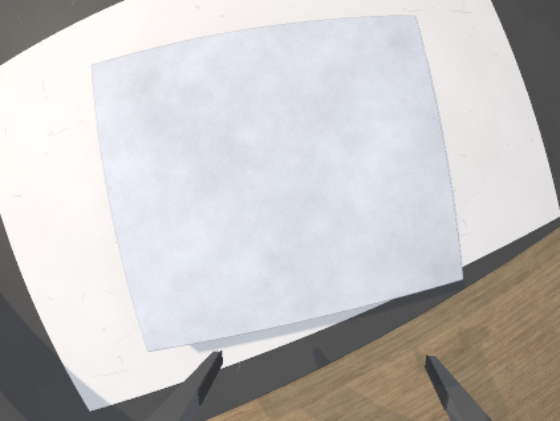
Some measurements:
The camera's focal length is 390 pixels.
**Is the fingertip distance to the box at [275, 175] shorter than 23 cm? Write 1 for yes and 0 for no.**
1

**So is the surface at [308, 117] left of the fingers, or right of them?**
Left

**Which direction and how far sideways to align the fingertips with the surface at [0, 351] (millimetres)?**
Left: 286 mm

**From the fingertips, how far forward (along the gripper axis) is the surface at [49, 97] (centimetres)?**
About 9.5 cm

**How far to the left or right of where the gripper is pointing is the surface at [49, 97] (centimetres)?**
Left: 21.5 cm

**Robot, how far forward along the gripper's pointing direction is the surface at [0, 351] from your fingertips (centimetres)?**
About 7.1 cm

